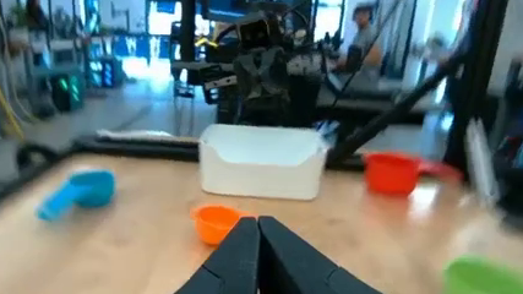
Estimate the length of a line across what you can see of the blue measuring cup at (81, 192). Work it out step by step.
Physical span ≈ 10.4 cm
Edges: (42, 204), (114, 182)
Span in pixels = sqrt((114 - 42)^2 + (204 - 182)^2) = 75 px
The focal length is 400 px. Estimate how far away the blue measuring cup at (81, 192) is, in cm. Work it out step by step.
Distance = focal length * physical span / span in pixels = 400 * 10.4 / 75 = 55.5 cm
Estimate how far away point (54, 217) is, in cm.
49.5
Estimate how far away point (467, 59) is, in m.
0.665
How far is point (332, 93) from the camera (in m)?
1.122
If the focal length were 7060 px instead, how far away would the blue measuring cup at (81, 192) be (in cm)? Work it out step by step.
Distance = focal length * physical span / span in pixels = 7060 * 10.4 / 75 = 979.0 cm
